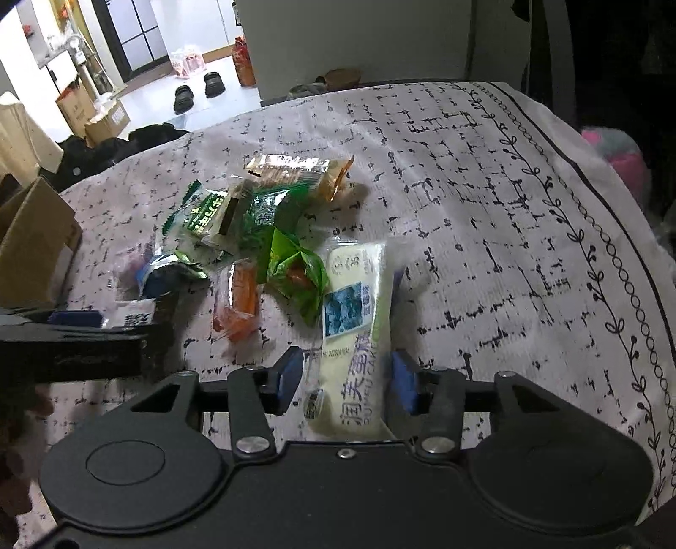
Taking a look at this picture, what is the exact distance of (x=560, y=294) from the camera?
181mm

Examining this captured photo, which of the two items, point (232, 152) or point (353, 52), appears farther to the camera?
point (353, 52)

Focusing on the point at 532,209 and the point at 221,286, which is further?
the point at 532,209

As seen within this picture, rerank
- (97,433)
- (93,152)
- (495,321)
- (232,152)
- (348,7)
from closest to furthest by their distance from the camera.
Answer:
1. (97,433)
2. (495,321)
3. (232,152)
4. (348,7)
5. (93,152)

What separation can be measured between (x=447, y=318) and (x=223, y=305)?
5.49 inches

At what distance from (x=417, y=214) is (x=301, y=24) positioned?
1.15 meters

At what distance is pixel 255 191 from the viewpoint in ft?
0.74

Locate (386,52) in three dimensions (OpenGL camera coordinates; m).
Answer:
(0.162, 0.924, -1.044)

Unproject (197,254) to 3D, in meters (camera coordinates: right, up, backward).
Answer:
(-0.125, 0.020, -0.244)

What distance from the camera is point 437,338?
183mm

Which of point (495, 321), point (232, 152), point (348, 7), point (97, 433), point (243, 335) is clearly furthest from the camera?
point (348, 7)

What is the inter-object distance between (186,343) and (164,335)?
0.03m

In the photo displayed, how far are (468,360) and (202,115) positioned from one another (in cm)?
161.7

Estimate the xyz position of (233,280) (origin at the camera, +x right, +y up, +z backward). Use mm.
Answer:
(-75, -1, -201)

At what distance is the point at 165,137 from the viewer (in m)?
0.90

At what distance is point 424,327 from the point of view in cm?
18.8

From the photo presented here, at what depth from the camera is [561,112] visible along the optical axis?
0.806 ft

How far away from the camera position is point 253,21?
84.0cm

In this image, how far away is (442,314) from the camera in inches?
7.42

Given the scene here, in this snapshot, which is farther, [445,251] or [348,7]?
[348,7]

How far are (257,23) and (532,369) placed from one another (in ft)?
4.25

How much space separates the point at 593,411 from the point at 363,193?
9.02 inches

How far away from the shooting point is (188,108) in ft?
4.47
